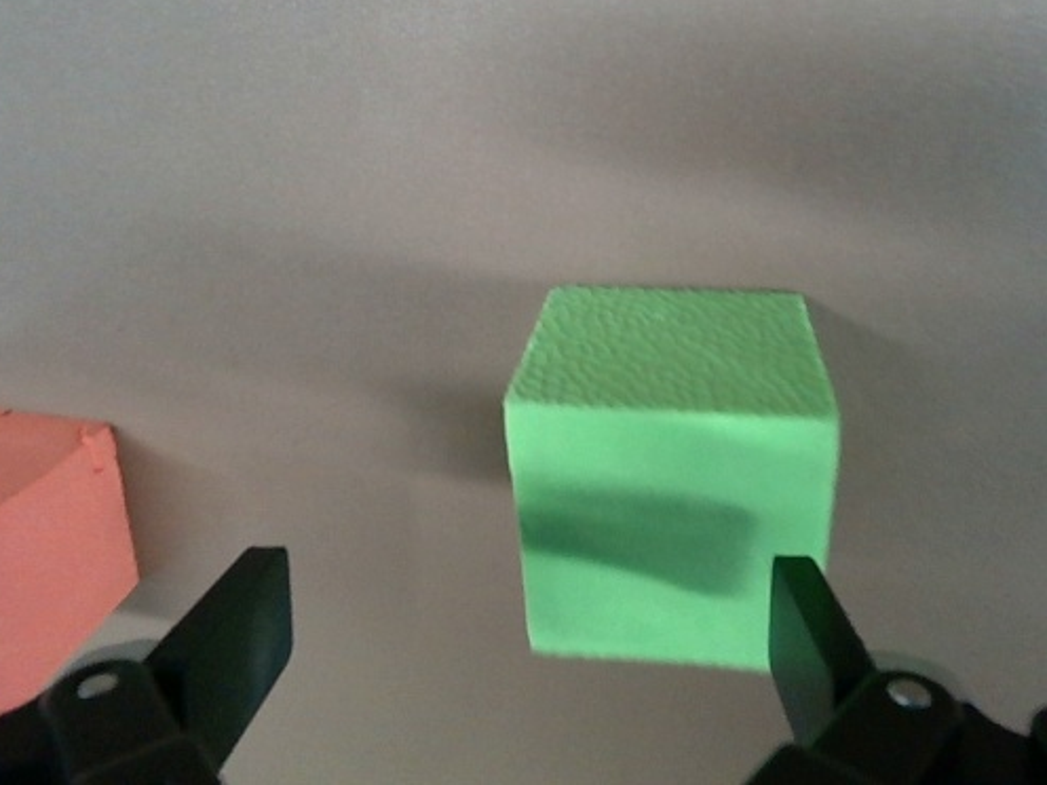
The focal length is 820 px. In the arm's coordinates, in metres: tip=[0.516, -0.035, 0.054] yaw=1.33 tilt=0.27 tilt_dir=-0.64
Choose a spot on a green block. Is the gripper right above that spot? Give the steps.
Green block: at (672, 416)
Where the gripper would land: (531, 594)
Gap right in the picture ~ 0.027 m
Gap up in the picture ~ 0.042 m
Picture right, in the arm's axes = (cos(yaw), sin(yaw)) = (cos(1.33), sin(1.33)) = (0.238, 0.971)
Picture up, in the arm's axes = (-sin(yaw), cos(yaw)) = (-0.971, 0.238)
Move = gap right * picture right + gap up * picture up = 0.027 * (0.238, 0.971) + 0.042 * (-0.971, 0.238) = (-0.034, 0.036) m
Goal = tip + move = (0.516, -0.035) + (-0.034, 0.036) = (0.482, 0.001) m
Length of the move = sqrt((-0.034)**2 + 0.036**2) = 0.050 m
Lined up (within 0.02 m)? 0.050 >= 0.02, so no
